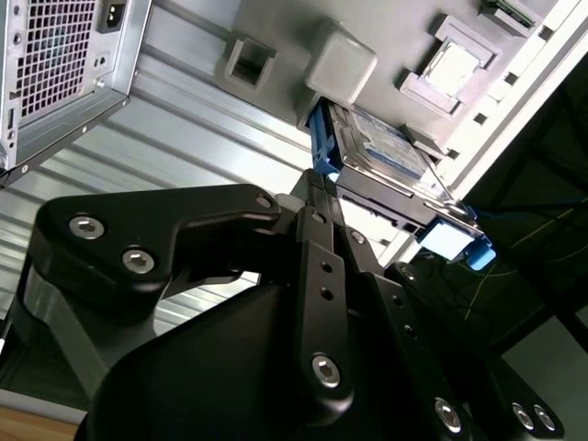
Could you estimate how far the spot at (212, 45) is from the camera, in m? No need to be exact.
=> about 0.30 m
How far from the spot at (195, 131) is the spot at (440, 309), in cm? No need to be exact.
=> about 29 cm
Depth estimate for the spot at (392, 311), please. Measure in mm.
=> about 90 mm
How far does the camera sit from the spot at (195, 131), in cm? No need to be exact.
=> about 34 cm
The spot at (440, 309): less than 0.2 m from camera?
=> yes
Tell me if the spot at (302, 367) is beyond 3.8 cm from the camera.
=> yes
